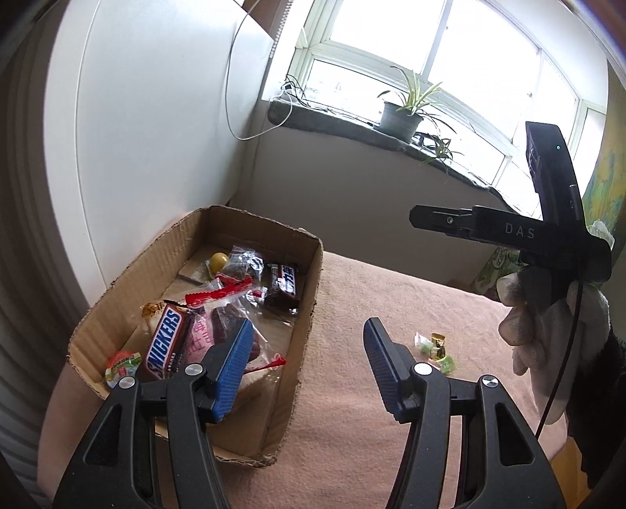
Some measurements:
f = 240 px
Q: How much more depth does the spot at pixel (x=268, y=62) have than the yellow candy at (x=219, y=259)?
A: about 0.251 m
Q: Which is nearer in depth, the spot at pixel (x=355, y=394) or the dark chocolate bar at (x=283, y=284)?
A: the spot at pixel (x=355, y=394)
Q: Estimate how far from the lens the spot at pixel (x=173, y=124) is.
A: about 0.262 m
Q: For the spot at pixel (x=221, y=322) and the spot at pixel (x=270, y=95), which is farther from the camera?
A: the spot at pixel (x=270, y=95)
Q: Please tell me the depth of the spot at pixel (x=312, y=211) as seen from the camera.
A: about 0.808 m
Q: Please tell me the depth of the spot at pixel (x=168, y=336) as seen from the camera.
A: about 0.146 m
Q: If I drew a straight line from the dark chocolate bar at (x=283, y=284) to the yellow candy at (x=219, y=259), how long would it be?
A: about 0.083 m
